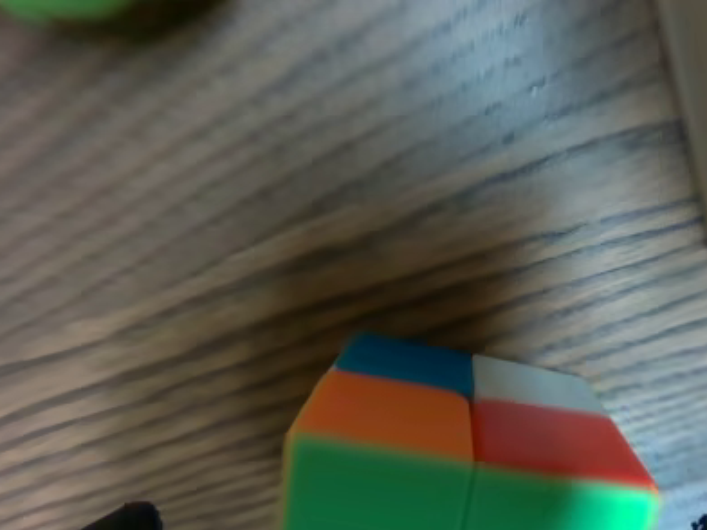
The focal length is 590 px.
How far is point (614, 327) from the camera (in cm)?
12.0
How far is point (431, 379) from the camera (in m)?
0.10
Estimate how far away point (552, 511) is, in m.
0.08
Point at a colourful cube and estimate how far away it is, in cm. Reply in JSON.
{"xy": [473, 502], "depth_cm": 7.6}
